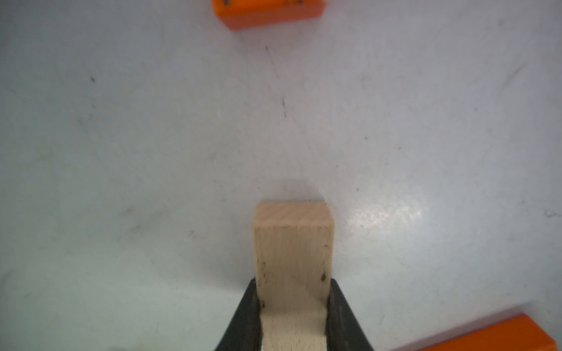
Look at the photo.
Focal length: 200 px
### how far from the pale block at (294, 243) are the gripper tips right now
about 0.038 meters

